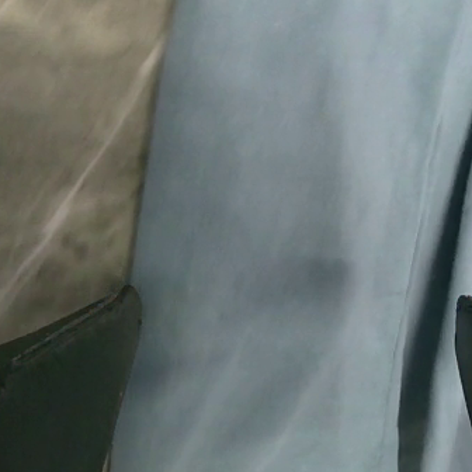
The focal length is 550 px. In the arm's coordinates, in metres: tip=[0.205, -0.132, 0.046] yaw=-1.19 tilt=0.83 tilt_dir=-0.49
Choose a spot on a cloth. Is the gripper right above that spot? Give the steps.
Cloth: pixel (398, 75)
Going straight down, the gripper lands at: (228, 262)
Gap right in the picture ≈ 0.066 m
Gap up in the picture ≈ 0.053 m
Picture right, in the arm's axes = (cos(yaw), sin(yaw)) = (cos(-1.19), sin(-1.19)) = (0.372, -0.928)
Picture up, in the arm's axes = (-sin(yaw), cos(yaw)) = (0.928, 0.372)
Move = gap right × picture right + gap up × picture up = 0.066 × (0.372, -0.928) + 0.053 × (0.928, 0.372) = (0.074, -0.042) m
Goal = tip + move = (0.205, -0.132) + (0.074, -0.042) = (0.279, -0.174) m
Distance to move = √(0.074² + (-0.042)²) = 0.085 m
Lined up (within 0.02 m)? 0.085 ≥ 0.02, so no
